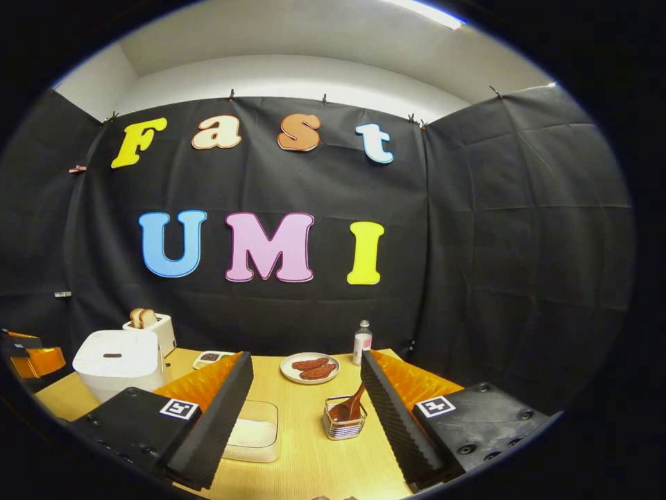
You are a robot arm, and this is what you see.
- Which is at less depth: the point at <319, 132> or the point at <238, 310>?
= point at <238, 310>
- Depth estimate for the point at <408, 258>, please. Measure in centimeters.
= 105.4
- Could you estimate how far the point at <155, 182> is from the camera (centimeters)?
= 68.7
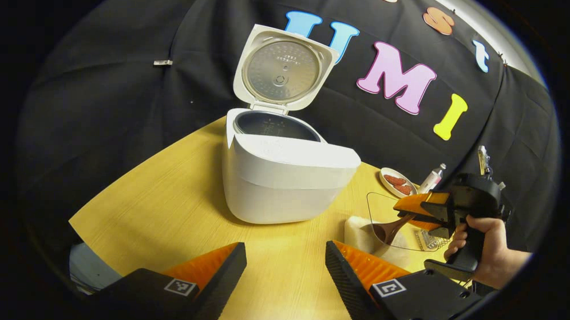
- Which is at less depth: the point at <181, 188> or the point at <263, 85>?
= point at <181, 188>
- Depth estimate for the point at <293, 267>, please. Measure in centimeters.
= 27.7
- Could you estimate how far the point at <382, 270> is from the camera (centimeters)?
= 8.5
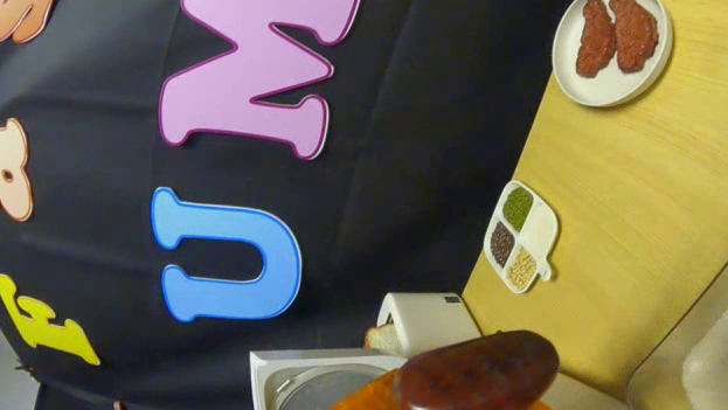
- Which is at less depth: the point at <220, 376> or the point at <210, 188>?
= point at <210, 188>
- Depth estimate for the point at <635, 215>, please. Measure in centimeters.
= 33.7
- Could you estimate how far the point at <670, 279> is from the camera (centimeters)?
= 27.6
